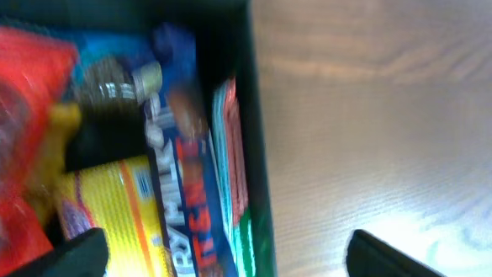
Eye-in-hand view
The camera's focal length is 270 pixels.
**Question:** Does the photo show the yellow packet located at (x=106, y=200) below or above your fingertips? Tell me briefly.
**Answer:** In the photo, the yellow packet located at (x=106, y=200) is above the fingertips.

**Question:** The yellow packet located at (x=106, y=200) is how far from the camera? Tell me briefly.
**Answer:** In camera coordinates, the yellow packet located at (x=106, y=200) has a depth of 11.8 cm.

